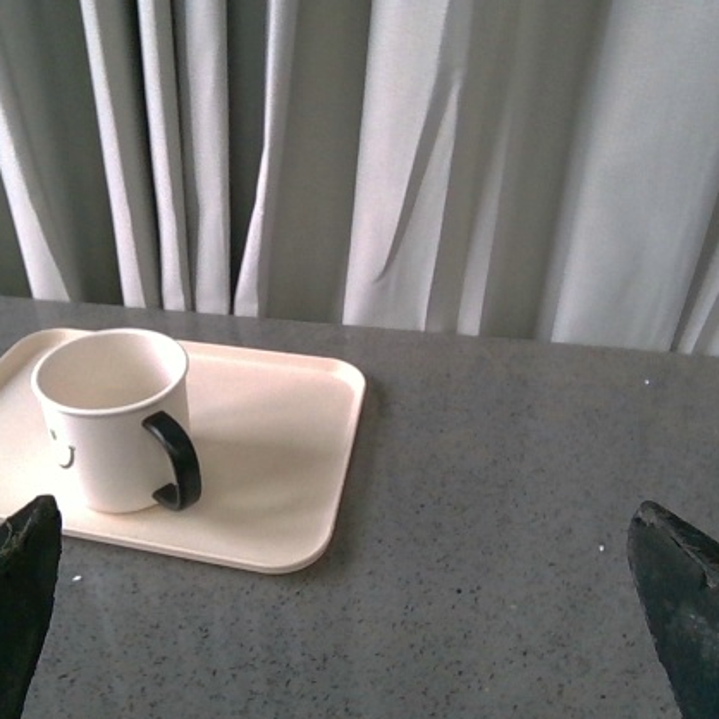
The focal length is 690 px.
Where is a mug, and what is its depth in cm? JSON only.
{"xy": [110, 384], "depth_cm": 46.0}
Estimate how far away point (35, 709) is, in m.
0.323
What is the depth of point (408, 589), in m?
0.383
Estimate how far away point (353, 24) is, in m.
0.513
